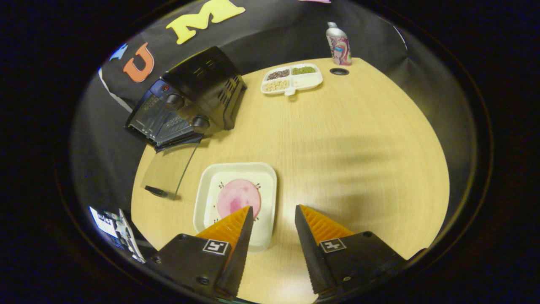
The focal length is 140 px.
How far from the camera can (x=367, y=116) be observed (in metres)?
0.18

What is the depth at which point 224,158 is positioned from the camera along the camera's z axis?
0.26 metres

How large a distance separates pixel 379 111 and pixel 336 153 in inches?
5.37

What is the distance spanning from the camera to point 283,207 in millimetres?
170

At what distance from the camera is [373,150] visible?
0.511 ft

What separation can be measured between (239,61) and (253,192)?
0.57m

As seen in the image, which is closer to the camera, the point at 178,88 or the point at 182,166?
the point at 178,88

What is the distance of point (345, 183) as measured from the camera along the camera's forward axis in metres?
0.15

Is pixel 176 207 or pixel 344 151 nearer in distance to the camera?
pixel 344 151

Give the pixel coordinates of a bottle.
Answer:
[338,43]

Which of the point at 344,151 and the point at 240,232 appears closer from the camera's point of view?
the point at 240,232

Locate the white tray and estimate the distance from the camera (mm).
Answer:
[270,185], 193 mm

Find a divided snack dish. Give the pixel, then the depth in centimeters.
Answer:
[292, 78], 28.5 centimeters

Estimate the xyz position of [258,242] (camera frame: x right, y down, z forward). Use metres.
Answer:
(-0.017, 0.138, 0.152)

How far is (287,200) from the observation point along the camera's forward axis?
0.17 metres

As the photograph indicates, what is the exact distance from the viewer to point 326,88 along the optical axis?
0.25 m

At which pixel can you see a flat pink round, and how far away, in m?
(238, 198), 0.197 m

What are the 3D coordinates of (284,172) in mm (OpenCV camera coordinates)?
(20, 30, 195)

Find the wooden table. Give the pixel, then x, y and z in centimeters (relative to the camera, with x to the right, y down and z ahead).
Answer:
(358, 147), at (12.6, -1.0, 16.7)

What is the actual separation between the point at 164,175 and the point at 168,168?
3.2 centimetres

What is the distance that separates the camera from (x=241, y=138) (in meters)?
0.26

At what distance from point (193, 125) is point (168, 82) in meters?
0.11
